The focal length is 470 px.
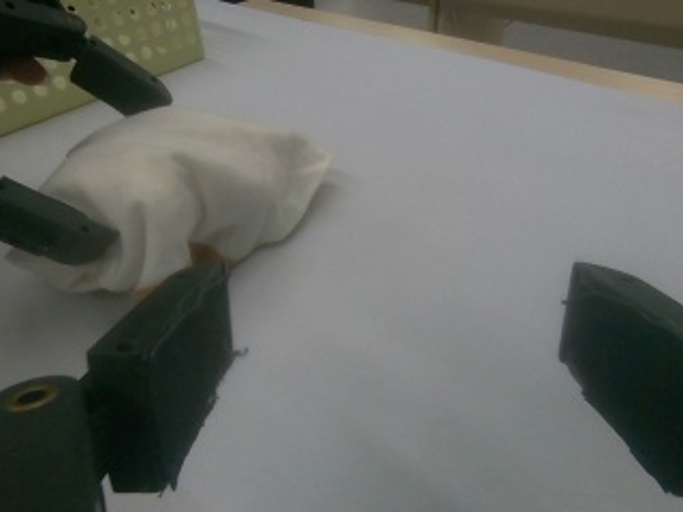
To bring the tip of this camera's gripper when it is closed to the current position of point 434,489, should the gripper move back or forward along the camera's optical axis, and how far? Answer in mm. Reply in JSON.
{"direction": "forward", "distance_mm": 31}

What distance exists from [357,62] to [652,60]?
2147mm

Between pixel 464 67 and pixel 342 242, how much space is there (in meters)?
0.248

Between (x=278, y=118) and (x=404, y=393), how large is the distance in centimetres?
23.8

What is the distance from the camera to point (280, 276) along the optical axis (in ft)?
0.711

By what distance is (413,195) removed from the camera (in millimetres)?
260

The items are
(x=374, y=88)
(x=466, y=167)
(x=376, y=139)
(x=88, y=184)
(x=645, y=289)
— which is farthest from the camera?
(x=374, y=88)

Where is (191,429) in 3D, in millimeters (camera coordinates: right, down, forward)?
(-25, 29, 78)

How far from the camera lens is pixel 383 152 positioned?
0.296 m

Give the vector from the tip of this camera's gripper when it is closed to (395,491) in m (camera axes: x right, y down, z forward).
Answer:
(0.005, 0.067, 0.031)

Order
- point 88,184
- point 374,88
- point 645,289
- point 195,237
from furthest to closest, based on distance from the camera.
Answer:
point 374,88
point 195,237
point 88,184
point 645,289

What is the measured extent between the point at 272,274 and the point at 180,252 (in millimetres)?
43

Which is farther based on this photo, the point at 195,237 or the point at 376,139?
the point at 376,139

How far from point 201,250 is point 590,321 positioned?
0.561ft

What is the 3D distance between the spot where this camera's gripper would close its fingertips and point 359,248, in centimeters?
11.7

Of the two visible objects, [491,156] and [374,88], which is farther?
[374,88]

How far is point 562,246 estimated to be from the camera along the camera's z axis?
0.222 m

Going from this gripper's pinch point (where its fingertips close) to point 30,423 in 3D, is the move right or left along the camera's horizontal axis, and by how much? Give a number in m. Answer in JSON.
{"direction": "left", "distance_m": 0.050}

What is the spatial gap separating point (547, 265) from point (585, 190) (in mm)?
72

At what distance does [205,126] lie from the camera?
0.687 ft

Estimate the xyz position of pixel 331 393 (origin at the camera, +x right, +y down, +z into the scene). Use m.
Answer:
(-0.003, 0.050, 0.170)

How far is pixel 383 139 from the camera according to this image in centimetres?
30.9

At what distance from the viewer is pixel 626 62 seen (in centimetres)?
202.3

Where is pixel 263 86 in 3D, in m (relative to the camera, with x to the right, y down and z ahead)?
(-0.064, -0.140, 0.385)

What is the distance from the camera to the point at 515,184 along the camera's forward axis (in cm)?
26.4

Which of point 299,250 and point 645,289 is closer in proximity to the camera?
point 645,289

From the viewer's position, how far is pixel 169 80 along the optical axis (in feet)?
1.337
